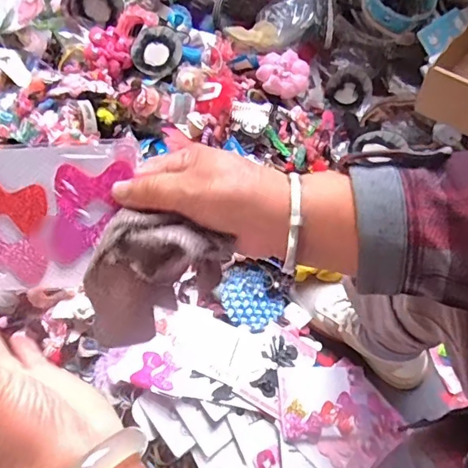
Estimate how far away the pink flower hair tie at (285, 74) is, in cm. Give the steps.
Opposite edges: (255, 73), (310, 73)
Actual size: about 10.5 cm
Apparent size = 310 - 255 = 55 px
Focal length: about 490 px
Depth = focal length * actual size / apparent size = 490 * 10.5 / 55 = 93.5 cm
